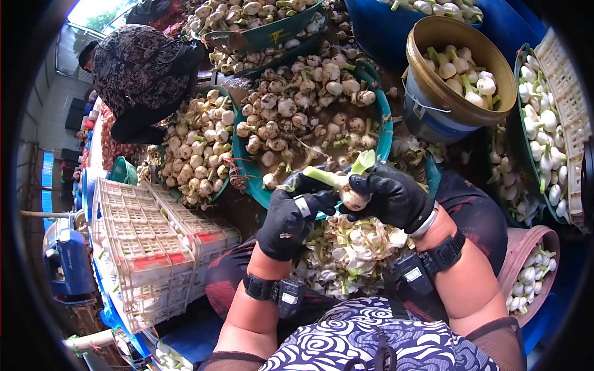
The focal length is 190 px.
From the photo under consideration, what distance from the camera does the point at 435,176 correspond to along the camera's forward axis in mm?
557

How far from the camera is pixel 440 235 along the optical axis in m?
0.193

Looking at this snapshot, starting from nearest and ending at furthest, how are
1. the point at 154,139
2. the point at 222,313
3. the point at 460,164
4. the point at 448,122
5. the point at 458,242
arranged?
the point at 458,242 → the point at 222,313 → the point at 448,122 → the point at 460,164 → the point at 154,139

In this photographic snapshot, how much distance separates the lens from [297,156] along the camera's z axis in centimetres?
64.8

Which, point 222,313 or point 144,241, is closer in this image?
point 222,313

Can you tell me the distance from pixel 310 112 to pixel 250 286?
1.783 feet

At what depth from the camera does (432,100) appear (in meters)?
0.350

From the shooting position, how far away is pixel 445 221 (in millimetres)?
195

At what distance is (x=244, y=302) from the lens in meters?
0.245

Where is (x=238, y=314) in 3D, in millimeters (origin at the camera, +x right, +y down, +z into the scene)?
(-111, 210, 240)

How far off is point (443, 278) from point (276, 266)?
242 millimetres

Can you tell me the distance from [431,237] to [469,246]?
0.204ft

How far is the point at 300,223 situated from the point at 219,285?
0.223 meters

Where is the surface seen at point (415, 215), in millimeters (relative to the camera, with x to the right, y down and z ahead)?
(136, 38, 209)

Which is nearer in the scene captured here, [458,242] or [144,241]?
[458,242]

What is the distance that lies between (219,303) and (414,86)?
27.41 inches

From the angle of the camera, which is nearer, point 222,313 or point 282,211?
point 282,211

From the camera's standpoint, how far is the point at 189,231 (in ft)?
1.861

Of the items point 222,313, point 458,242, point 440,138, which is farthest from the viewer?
point 440,138

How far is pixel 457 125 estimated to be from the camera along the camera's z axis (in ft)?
1.238

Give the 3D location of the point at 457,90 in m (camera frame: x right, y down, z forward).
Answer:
(0.445, -0.278, 0.379)

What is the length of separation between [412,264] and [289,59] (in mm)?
776

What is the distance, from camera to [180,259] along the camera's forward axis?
1.523 ft
